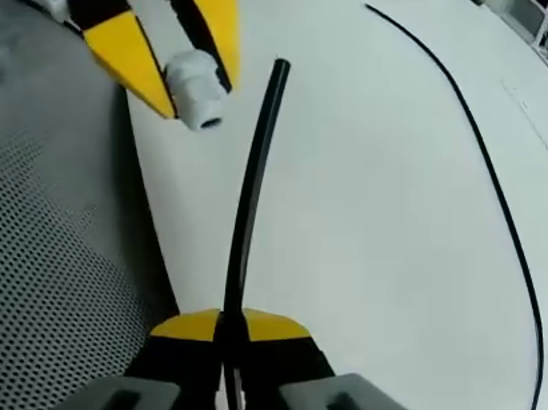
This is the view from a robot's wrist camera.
[INFO] pixel (283, 52) depth (millimetres): 275
[INFO] pixel (338, 284) depth estimate (millimetres): 181
[INFO] pixel (402, 184) depth from viewpoint (millimetres): 219
[INFO] pixel (182, 206) to pixel (402, 184) dist (millimetres): 176
[INFO] nearest pick (pixel (374, 72), pixel (182, 206)): pixel (182, 206)
[INFO] line length pixel (187, 171) to pixel (380, 16) (millimetres): 391
